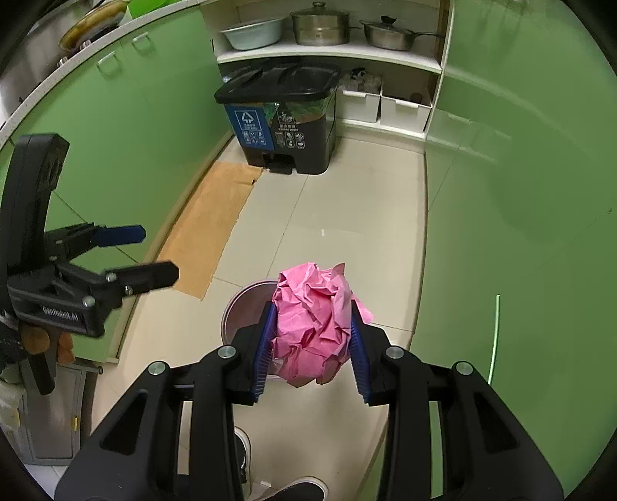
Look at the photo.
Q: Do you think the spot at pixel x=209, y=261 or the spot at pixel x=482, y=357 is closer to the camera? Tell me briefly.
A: I'd say the spot at pixel x=482, y=357.
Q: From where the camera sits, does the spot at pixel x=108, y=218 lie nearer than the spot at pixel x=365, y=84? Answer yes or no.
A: Yes
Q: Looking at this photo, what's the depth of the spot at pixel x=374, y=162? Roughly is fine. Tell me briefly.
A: 0.92 m, roughly.
